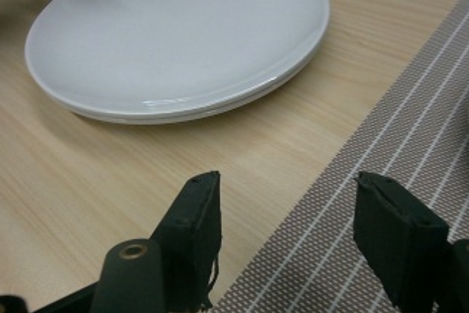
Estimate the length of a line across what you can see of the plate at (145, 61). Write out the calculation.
Real size ≈ 16.8 cm
Edges: (26, 62), (307, 62)
Size in the image = 307 − 26 = 281 px
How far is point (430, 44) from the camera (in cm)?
21.5
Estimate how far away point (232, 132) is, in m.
0.180
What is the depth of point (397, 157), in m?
0.163
